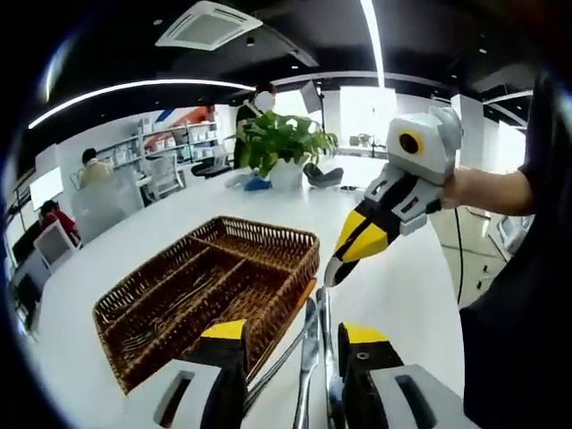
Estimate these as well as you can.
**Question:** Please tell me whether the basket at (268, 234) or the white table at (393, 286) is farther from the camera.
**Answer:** basket

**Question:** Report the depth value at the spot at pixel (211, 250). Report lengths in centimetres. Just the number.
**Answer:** 30.3

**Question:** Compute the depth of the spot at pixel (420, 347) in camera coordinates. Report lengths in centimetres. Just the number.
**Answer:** 16.1

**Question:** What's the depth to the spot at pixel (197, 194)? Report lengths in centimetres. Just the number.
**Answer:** 80.1

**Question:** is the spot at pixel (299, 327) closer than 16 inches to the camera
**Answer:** Yes.

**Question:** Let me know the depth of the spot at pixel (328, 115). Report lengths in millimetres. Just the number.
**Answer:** 4084

